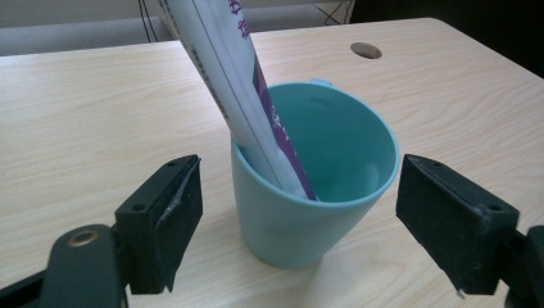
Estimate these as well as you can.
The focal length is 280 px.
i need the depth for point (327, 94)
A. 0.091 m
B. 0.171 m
B. 0.171 m
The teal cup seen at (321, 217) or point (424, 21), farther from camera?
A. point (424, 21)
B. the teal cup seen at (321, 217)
A. point (424, 21)
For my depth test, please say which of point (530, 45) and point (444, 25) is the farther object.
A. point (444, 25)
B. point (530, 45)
B. point (530, 45)
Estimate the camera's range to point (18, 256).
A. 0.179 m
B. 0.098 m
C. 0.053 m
A. 0.179 m
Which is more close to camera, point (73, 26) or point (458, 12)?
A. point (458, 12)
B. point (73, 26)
A. point (458, 12)
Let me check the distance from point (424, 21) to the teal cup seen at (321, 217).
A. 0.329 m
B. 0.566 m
B. 0.566 m
